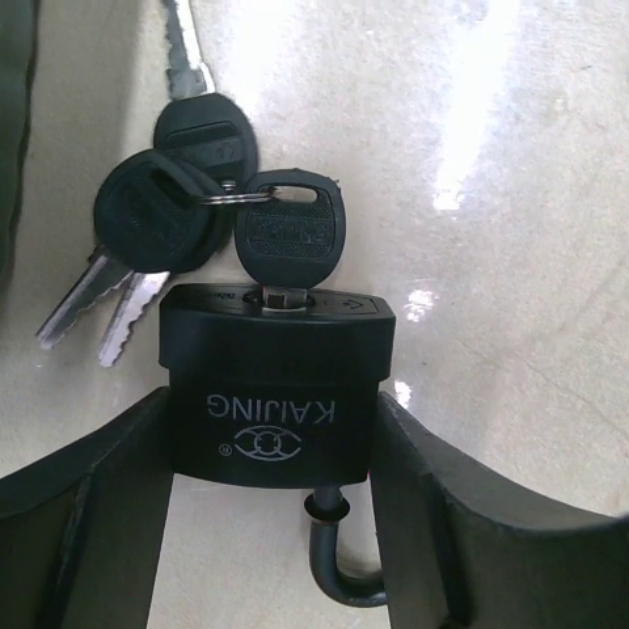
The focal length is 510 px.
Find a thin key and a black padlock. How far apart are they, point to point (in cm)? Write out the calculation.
Thin key: at (105, 274), depth: about 14.1 cm
Black padlock: at (274, 396), depth: about 12.1 cm
Gap in the image plane: about 5.7 cm
Depth gap = 14.1 - 12.1 = 2.0 cm
Distance = sqrt(gap in the image plane^2 + depth gap^2) = sqrt(5.7^2 + 2.0^2) = 6.0 cm
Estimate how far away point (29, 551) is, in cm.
6.4
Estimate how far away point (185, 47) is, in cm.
12.8
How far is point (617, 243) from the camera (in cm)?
14.2
